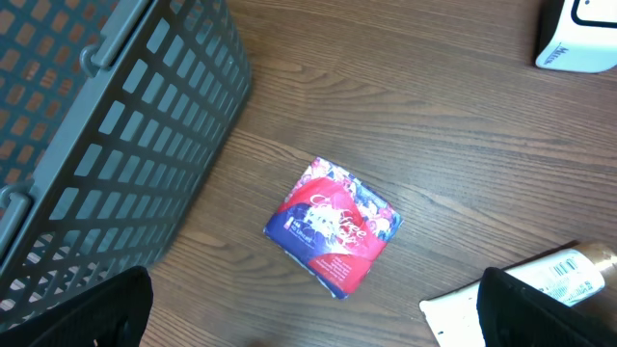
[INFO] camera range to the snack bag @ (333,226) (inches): 15
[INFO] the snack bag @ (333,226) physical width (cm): 13
